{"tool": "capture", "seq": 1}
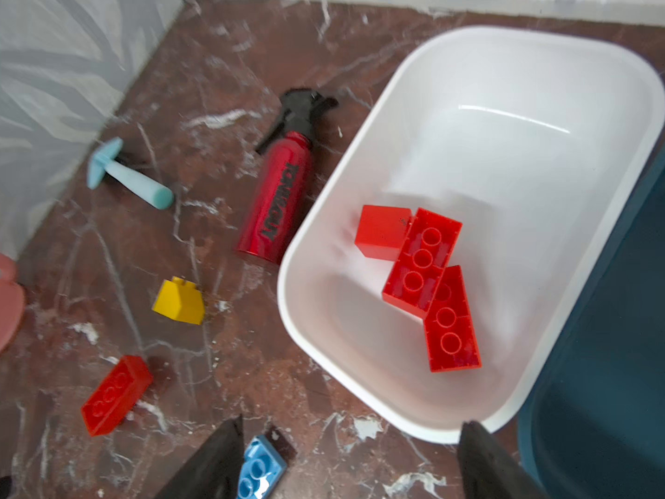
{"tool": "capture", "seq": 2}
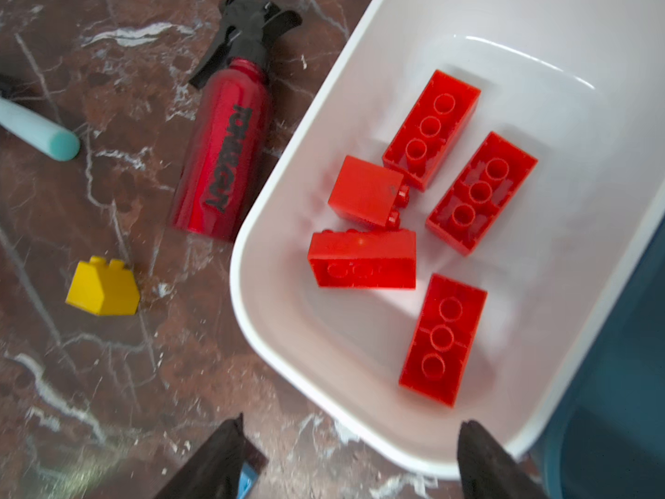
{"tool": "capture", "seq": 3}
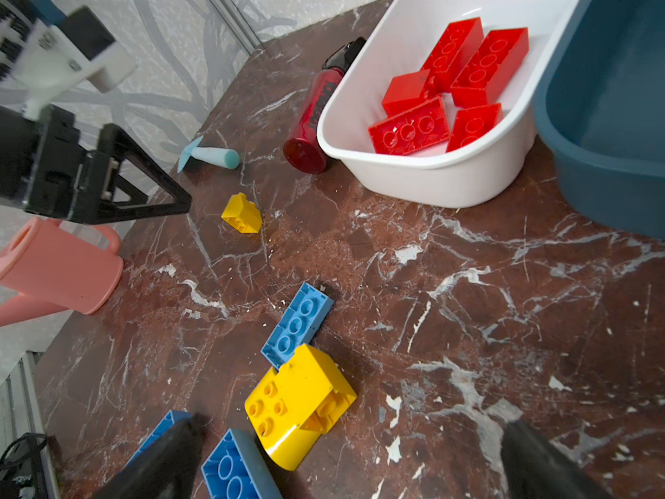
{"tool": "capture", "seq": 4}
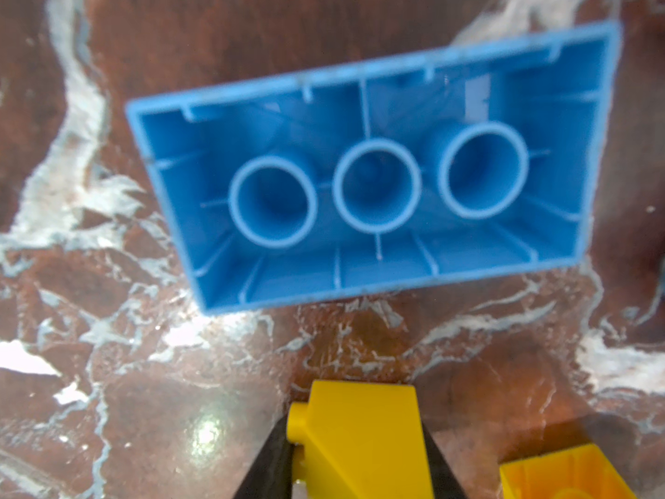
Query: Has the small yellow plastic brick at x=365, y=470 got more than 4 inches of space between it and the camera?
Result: No.
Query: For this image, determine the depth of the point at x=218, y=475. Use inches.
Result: 4.2 inches.
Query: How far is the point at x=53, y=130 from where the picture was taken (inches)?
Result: 2.6 inches.
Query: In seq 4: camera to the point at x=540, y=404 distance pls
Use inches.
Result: 3.6 inches.
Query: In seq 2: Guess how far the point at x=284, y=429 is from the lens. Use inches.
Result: 8.4 inches.
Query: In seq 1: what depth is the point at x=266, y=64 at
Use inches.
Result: 15.9 inches.
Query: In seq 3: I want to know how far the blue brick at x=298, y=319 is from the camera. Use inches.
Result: 10.0 inches.
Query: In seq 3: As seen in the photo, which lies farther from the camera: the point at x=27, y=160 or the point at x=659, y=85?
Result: The point at x=27, y=160.
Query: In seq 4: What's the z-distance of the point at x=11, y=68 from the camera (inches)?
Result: 2.5 inches.
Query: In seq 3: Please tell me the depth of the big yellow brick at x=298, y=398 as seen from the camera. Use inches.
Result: 7.7 inches.
